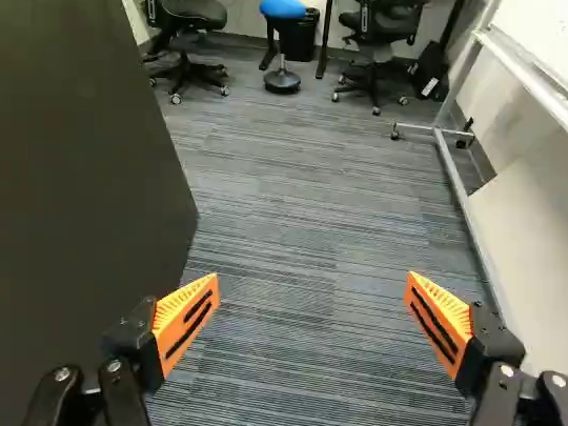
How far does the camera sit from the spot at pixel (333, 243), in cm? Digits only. 118.2
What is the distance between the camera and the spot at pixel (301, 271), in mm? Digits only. 1082
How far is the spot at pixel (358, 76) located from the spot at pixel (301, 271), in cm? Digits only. 208.3
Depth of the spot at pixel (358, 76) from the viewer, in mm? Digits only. 2341
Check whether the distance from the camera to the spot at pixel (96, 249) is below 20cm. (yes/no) no
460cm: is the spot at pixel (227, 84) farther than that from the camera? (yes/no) no
